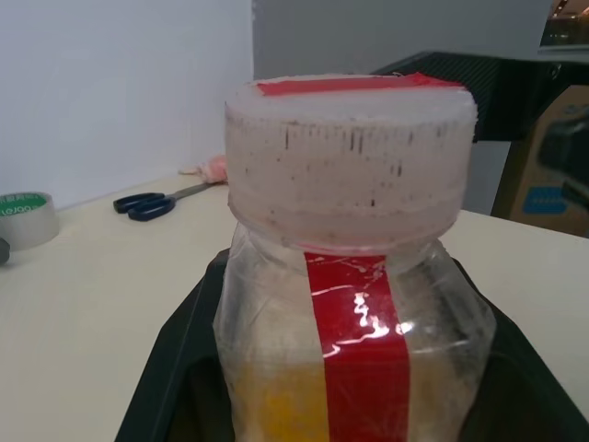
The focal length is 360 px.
point (379, 266) camera depth = 62 millimeters.
point (546, 389) z distance from camera = 59 millimeters.
point (12, 256) or point (242, 74) farther away = Point (242, 74).
point (323, 253) camera range = 61 millimeters.
sensor-to-point (546, 100) distance = 106 millimeters.
point (189, 302) z distance from camera = 74 millimeters.
Euclidean point (323, 253)–point (546, 100) = 94 millimeters.
point (242, 74) → point (189, 302) length = 725 millimeters.
